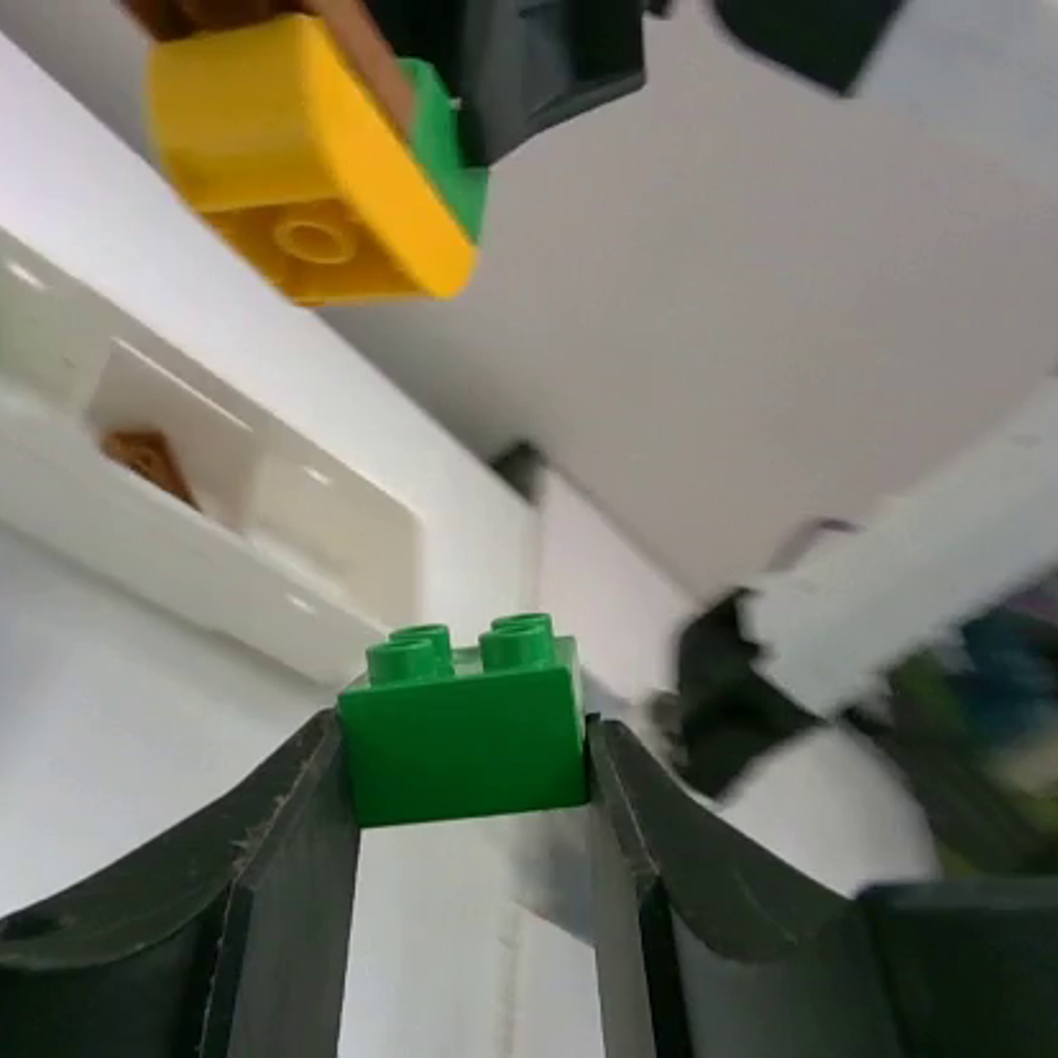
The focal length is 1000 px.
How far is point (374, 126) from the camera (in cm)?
16.6
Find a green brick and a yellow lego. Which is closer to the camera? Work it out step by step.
Green brick: at (453, 734), depth ~ 13.2 cm
Yellow lego: at (279, 146), depth ~ 15.6 cm
Compare the depths: 13.2 < 15.6
Closer to the camera: green brick
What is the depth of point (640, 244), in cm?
69.1
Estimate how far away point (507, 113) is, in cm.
20.2
